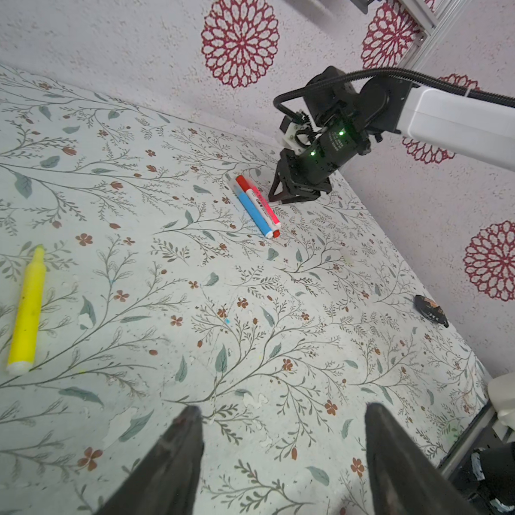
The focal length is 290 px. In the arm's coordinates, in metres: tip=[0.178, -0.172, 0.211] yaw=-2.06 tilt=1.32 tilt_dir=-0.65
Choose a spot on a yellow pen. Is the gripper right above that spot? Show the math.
Yellow pen: at (23, 342)
Spot straight below the gripper: (137, 513)
Gap right in the picture ≈ -0.123 m
Gap up in the picture ≈ 0.092 m
Picture right, in the arm's axes = (cos(yaw), sin(yaw)) = (cos(-2.06), sin(-2.06)) = (-0.470, -0.883)
Picture up, in the arm's axes = (-sin(yaw), cos(yaw)) = (0.883, -0.470)
Move = gap right × picture right + gap up × picture up = -0.123 × (-0.470, -0.883) + 0.092 × (0.883, -0.470) = (0.139, 0.065) m
Goal = tip + move = (0.178, -0.172) + (0.139, 0.065) = (0.317, -0.107) m
Distance to move = √(0.139² + 0.065²) = 0.153 m
Lined up (within 0.02 m)? 0.153 ≥ 0.02, so no
